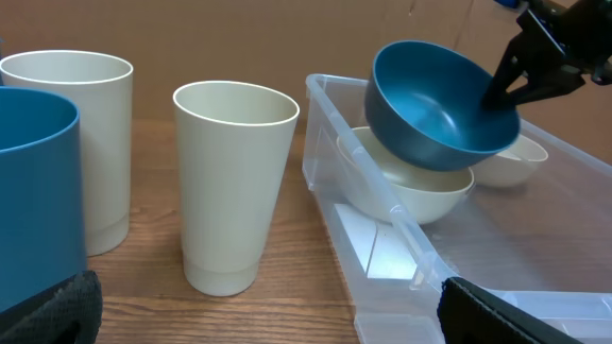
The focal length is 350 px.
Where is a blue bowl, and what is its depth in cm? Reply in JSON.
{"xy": [431, 123], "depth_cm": 42.8}
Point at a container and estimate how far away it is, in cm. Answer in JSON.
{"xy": [521, 240], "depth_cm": 43.0}
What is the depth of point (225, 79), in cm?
57.6
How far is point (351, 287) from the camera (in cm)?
32.4
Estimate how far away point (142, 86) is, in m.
0.570
